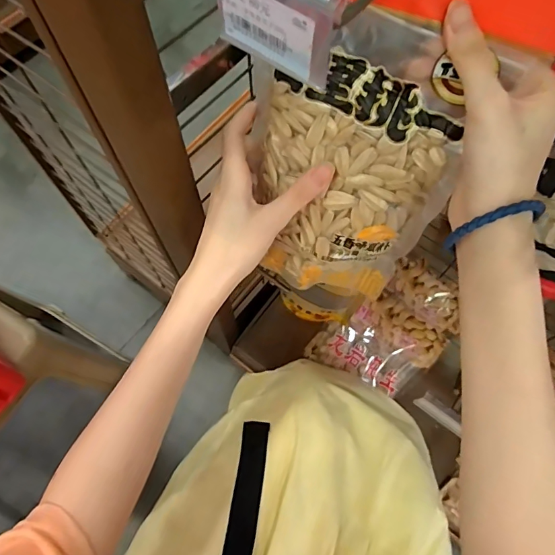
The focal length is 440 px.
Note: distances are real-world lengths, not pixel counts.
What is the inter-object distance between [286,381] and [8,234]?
797mm

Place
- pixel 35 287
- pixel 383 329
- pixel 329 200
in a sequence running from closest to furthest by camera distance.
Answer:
pixel 329 200, pixel 383 329, pixel 35 287

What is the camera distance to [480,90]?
0.223 meters

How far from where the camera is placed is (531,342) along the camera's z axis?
0.790 feet

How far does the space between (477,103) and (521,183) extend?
1.88 inches

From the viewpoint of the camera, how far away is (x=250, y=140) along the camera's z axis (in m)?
0.346

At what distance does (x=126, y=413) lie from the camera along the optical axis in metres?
0.323

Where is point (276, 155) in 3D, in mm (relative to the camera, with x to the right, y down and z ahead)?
(0, -90, 318)

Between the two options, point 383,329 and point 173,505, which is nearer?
point 173,505

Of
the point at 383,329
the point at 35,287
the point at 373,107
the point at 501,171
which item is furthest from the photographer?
the point at 35,287

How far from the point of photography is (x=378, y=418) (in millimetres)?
568

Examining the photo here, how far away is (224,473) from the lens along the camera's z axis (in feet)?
1.719

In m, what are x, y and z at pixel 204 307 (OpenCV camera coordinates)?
(-0.053, 0.022, 0.324)

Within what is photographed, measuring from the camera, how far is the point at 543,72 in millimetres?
225

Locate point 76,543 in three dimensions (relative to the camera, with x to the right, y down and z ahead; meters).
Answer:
(-0.136, 0.179, 0.310)

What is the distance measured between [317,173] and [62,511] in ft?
0.953

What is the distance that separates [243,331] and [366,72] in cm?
60.1

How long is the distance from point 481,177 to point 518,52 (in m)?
0.070

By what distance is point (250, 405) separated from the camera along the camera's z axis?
562 millimetres

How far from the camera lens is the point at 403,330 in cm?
68.4

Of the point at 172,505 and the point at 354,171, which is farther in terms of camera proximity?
the point at 172,505

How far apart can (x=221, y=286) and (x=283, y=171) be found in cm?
9.6

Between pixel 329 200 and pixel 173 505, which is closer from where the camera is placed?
pixel 329 200
